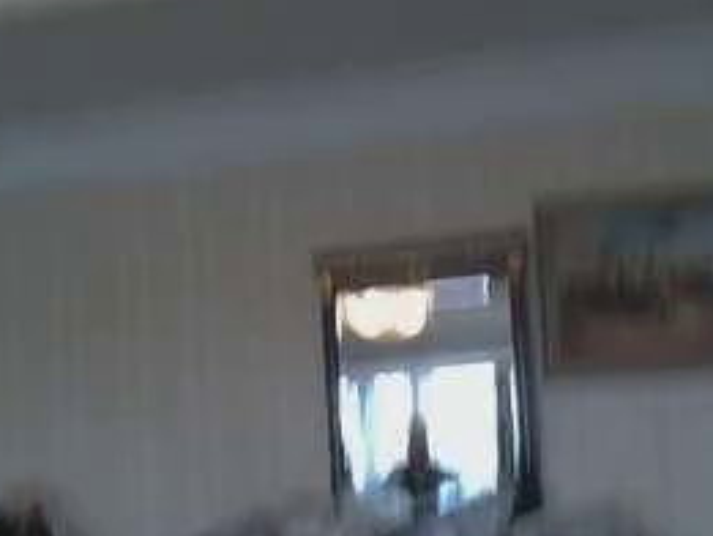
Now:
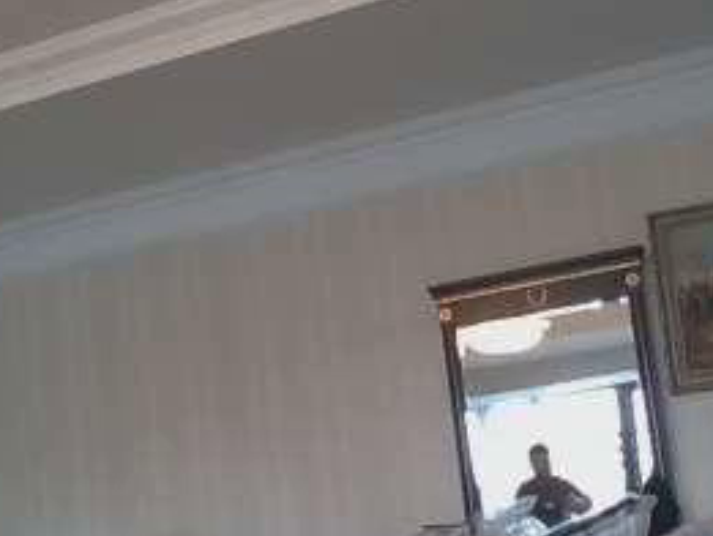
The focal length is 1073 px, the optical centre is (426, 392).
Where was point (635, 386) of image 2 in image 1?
[509, 370]
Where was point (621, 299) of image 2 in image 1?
[501, 281]
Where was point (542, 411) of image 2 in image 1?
[412, 385]
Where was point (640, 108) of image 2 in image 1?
[535, 93]
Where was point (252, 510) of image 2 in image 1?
[114, 466]
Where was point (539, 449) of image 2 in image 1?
[417, 425]
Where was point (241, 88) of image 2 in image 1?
[131, 32]
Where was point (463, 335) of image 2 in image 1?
[341, 303]
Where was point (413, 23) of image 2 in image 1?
out of view
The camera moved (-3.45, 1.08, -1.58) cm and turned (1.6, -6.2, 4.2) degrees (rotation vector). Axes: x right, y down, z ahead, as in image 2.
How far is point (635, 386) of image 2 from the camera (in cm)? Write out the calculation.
In image 1: (509, 370)
Lens distortion: small
Corrected for the turn = (509, 370) rotated by (-1.6, 6.2, -4.2) degrees = (626, 389)
Shift in x = 626 - 635 = -9 px, too small to triangulate
Estimated depth: about 353.3 cm
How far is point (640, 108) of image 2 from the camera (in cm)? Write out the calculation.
In image 1: (535, 93)
Lens distortion: small
Corrected for the turn = (535, 93) rotated by (-1.6, 6.2, -4.2) degrees = (631, 109)
Shift in x = 631 - 640 = -9 px, too small to triangulate
Estimated depth: about 362.1 cm
